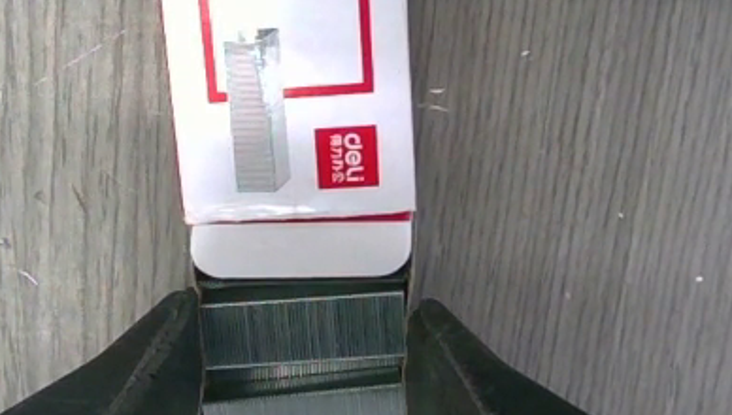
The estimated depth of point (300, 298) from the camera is 0.141 m.
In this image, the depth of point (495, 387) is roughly 0.099 m.
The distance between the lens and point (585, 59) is 0.148 m.
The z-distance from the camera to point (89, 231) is 0.145 m.
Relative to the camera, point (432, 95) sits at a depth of 0.147 m.
